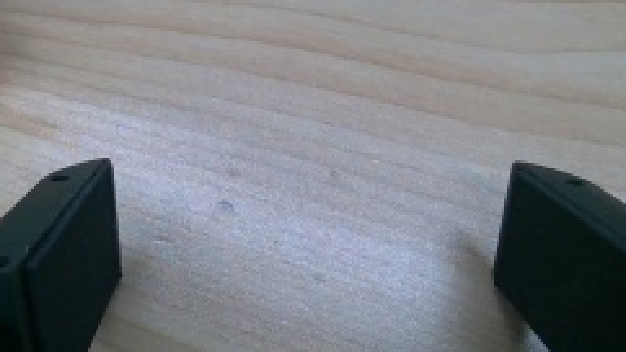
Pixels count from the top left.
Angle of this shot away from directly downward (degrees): 29
